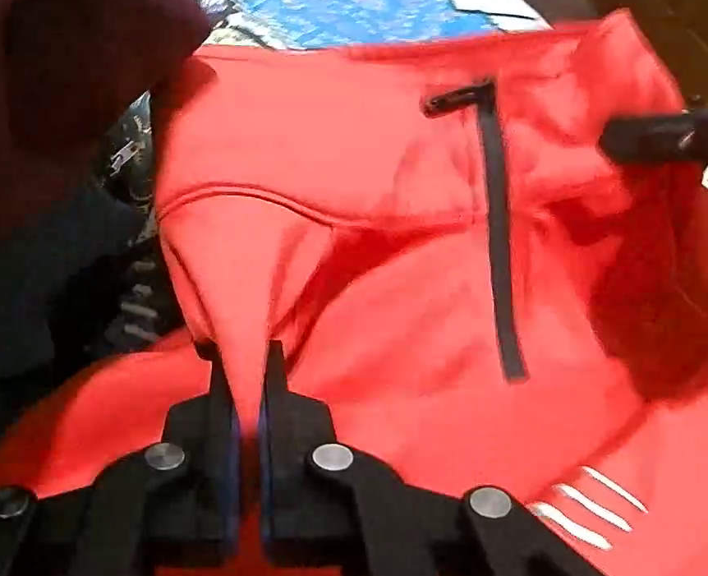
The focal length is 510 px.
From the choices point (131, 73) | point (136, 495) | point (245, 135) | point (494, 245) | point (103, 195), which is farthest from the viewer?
point (494, 245)

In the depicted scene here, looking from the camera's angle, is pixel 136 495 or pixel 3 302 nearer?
pixel 136 495

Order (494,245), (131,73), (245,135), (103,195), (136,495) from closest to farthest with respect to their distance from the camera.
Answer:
(136,495) < (131,73) < (103,195) < (245,135) < (494,245)

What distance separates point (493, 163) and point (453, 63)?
0.042 meters

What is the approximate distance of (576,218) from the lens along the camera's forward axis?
18.8cm

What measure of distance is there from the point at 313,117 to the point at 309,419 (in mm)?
100

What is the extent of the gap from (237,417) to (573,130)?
0.550 ft

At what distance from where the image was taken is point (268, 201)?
13.2cm

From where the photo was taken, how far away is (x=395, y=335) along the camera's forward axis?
6.39 inches

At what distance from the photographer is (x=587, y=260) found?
0.197 metres

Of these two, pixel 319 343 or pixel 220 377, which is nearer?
pixel 220 377

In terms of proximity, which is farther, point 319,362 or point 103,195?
point 319,362

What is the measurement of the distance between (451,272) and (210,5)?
0.286 metres

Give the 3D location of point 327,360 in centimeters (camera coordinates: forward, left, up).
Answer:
(14.8, 0.8, -2.1)

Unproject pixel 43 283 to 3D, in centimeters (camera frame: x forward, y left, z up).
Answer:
(10.2, 7.2, 0.0)

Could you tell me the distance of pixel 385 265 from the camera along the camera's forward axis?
0.547 feet

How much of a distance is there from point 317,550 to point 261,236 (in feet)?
0.268

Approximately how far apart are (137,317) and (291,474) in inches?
4.95

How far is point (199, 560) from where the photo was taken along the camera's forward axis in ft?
0.211

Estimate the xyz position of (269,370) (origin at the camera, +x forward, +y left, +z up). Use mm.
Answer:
(101, 17, -17)

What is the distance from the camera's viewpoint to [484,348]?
17.7 cm

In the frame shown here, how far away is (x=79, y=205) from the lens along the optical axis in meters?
0.102

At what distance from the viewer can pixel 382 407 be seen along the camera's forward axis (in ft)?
0.498
